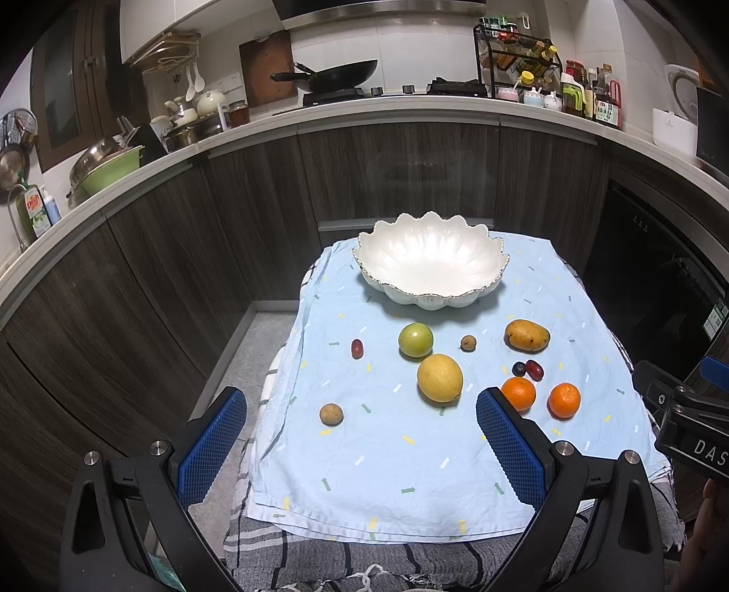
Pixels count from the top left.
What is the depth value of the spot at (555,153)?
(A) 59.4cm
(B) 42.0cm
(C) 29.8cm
A
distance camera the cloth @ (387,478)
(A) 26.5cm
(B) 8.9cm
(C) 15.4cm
A
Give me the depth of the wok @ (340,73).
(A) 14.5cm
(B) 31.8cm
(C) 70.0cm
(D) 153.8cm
C
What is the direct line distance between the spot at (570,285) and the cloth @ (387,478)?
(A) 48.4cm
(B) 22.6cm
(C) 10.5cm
A
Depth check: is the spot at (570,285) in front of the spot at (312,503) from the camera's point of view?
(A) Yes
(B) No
B
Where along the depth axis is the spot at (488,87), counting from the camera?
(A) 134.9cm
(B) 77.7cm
B
